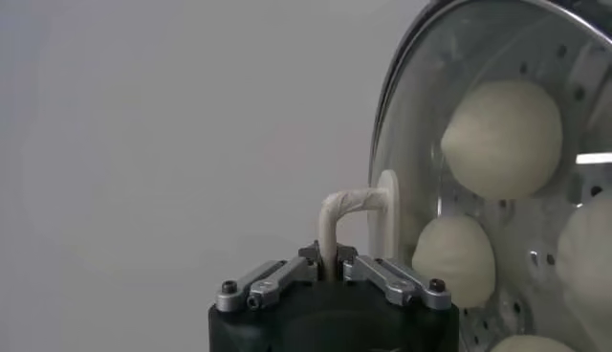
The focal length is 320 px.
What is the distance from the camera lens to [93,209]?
0.419 meters

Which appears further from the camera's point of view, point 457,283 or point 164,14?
point 164,14

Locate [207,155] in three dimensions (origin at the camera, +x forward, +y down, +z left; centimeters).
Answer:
(43.4, -3.0, 13.8)

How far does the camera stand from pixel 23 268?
410mm

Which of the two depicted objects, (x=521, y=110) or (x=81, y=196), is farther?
(x=81, y=196)

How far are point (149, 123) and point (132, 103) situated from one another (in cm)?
3.5

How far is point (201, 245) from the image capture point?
1.425 feet

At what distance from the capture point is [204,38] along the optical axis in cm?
43.3

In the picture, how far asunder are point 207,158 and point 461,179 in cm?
33.2

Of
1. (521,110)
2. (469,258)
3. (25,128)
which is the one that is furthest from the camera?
(25,128)

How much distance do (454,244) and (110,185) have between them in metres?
0.422

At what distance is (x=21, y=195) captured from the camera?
0.410 metres

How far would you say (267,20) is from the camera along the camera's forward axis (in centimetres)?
44.1

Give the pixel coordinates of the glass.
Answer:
(478, 56)

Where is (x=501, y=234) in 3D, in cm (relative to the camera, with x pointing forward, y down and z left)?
(22.8, 4.2, -14.2)

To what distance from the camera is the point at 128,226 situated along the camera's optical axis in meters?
0.424

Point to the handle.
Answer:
(348,203)

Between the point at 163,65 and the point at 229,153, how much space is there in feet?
0.488

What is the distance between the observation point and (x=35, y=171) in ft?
1.349
